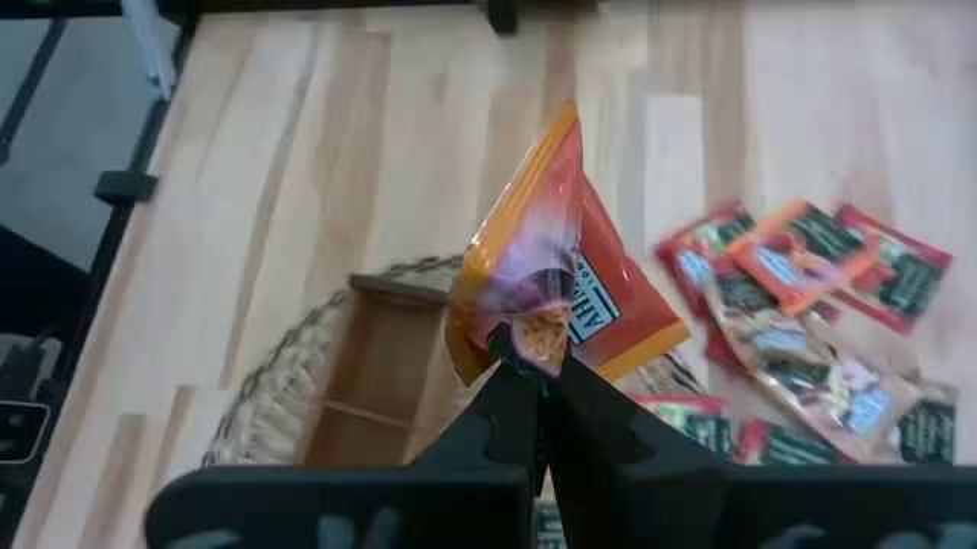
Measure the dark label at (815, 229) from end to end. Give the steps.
Actual span ≈ 4.1 cm
Opposite edges: (799, 216), (846, 255)
Span in the image = √((846 - 799)² + (255 - 216)²) = 61 px
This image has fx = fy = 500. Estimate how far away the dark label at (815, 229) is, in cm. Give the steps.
Depth = focal length × actual span / span in the image = 500 × 4.1 / 61 = 33.6 cm
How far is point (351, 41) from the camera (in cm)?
47.8
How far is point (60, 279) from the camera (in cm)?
43.7
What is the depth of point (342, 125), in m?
0.45
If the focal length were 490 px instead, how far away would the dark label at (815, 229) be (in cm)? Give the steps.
Depth = focal length × actual span / span in the image = 490 × 4.1 / 61 = 32.9 cm
